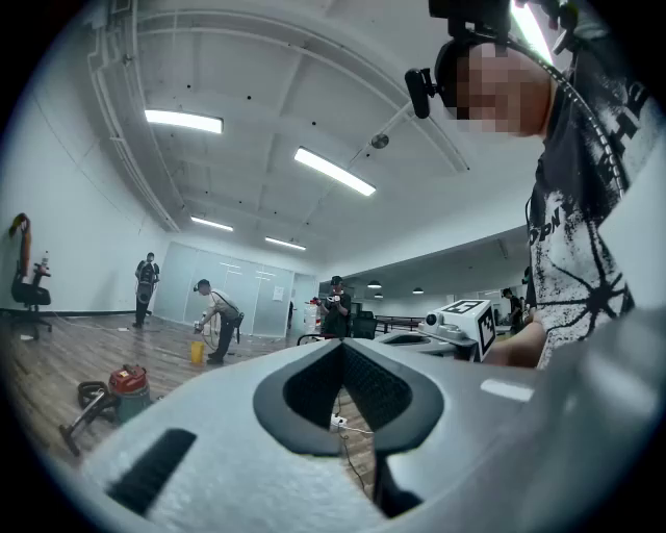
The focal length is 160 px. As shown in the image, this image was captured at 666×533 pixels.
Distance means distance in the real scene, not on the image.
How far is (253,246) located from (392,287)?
18.351ft

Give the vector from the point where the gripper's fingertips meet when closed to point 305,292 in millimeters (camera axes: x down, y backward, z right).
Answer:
(1098, -5989, -1257)

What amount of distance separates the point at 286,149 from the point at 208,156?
1.833m

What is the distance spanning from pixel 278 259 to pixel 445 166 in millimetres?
5561

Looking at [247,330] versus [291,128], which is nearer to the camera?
[291,128]

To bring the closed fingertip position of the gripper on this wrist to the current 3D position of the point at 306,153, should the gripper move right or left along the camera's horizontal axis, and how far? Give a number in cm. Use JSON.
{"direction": "left", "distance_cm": 38.3}

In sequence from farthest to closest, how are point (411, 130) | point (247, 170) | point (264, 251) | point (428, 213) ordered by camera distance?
point (264, 251) > point (247, 170) > point (428, 213) > point (411, 130)

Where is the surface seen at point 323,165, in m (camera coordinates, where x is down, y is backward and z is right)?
(-1.281, -1.850, -0.180)

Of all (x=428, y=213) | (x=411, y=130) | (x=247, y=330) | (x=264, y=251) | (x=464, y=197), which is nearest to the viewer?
(x=411, y=130)

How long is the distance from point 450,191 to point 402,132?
127.9 centimetres

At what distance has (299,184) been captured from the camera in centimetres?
348.6

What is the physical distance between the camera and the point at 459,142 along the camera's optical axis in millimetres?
1639

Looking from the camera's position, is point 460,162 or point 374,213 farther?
point 374,213

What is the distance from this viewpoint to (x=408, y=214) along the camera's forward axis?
3.044 metres

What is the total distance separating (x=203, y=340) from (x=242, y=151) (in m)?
4.329

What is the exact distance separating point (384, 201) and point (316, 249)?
3.589m

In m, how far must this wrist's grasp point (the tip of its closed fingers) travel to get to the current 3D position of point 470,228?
2.730

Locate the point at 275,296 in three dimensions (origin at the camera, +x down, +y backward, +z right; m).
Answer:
(1.188, -5.338, -2.206)

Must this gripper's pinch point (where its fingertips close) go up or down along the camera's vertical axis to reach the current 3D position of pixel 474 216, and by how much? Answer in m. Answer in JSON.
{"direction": "up", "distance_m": 0.761}

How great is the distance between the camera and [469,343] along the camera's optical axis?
159 millimetres

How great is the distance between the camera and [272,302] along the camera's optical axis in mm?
5251

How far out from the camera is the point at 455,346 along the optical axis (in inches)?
6.57

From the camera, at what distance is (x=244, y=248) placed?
4.995 m

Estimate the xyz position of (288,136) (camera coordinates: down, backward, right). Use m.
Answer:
(-2.253, -2.292, -0.858)

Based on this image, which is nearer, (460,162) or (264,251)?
(460,162)

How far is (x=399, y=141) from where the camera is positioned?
2.053 metres

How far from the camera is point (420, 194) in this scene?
280.8 centimetres
